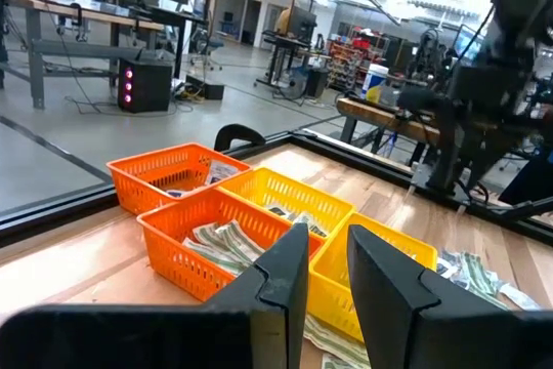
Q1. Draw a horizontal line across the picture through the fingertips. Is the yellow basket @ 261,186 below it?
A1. no

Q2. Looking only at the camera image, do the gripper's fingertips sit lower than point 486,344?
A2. no

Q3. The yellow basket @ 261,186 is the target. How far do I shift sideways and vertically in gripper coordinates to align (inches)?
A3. left: 2.7 inches, down: 4.4 inches

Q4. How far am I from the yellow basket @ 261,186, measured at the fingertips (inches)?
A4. 15.4 inches

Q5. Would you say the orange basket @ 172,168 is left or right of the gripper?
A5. left

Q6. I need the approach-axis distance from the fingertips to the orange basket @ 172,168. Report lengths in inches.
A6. 14.3 inches

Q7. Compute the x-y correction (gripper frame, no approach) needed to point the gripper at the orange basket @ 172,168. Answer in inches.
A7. left: 7.7 inches, down: 3.3 inches

